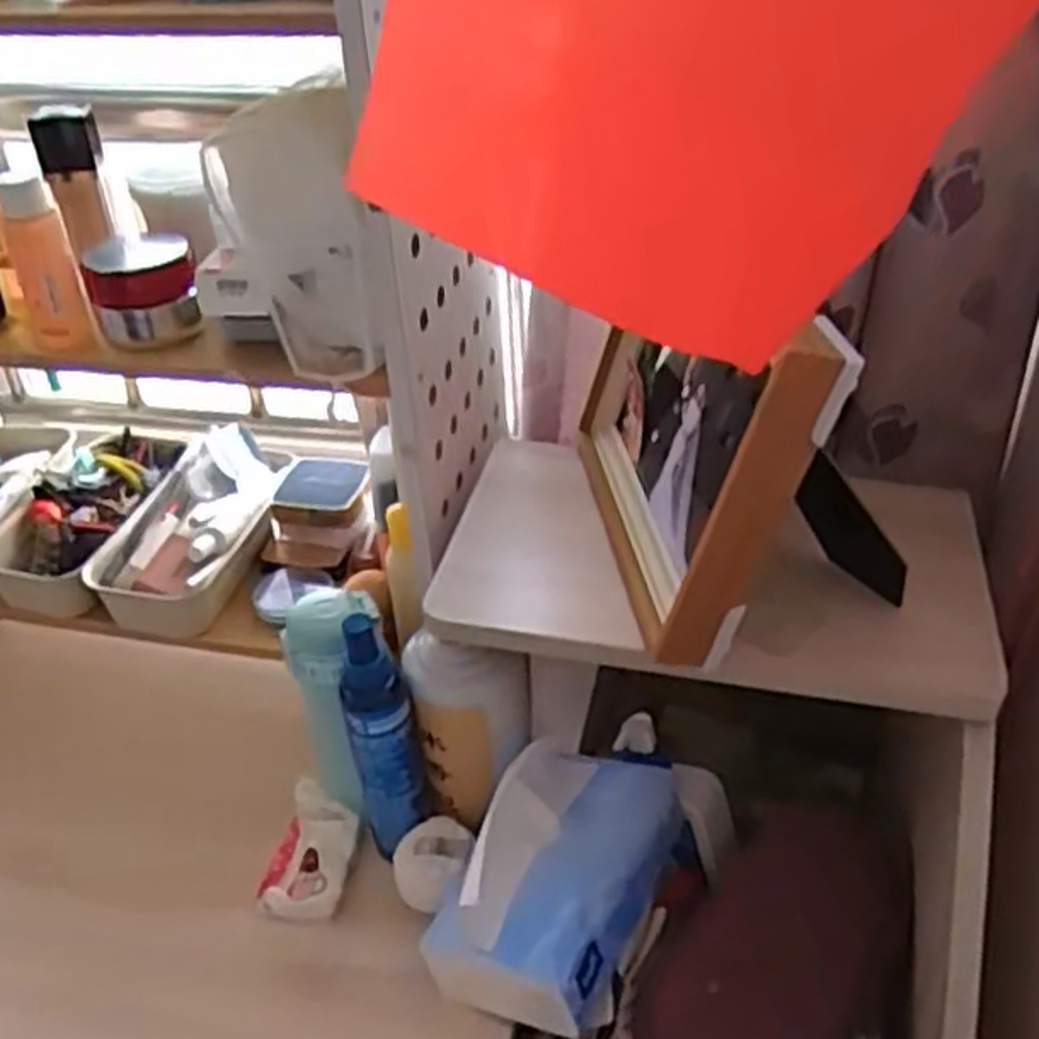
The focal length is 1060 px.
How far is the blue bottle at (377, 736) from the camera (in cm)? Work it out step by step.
Opposite edges: (349, 614), (397, 846)
Physical size: about 15.0 cm
Size in pixels = sqrt((397 - 349)^2 + (846 - 614)^2) = 237 px
Depth = focal length * physical size / size in pixels = 1060 * 15.0 / 237 = 67.1 cm
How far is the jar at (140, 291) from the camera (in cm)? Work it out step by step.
Opposite edges: (86, 291), (196, 291)
Physical size: about 6.9 cm
Size in pixels = 196 - 86 = 110 px
Depth = focal length * physical size / size in pixels = 1060 * 6.9 / 110 = 66.5 cm
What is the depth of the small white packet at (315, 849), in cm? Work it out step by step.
Opposite edges: (318, 783), (271, 914)
Physical size: about 9.5 cm
Size in pixels = sqrt((318 - 271)^2 + (914 - 783)^2) = 139 px
Depth = focal length * physical size / size in pixels = 1060 * 9.5 / 139 = 72.4 cm
